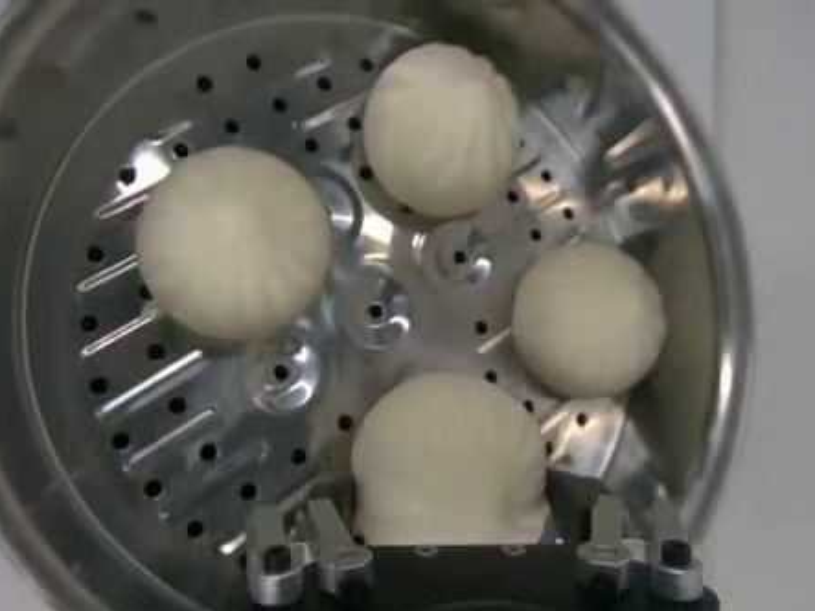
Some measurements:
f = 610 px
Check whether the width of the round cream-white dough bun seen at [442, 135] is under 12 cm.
yes

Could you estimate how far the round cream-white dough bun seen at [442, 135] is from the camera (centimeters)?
about 25.6 cm

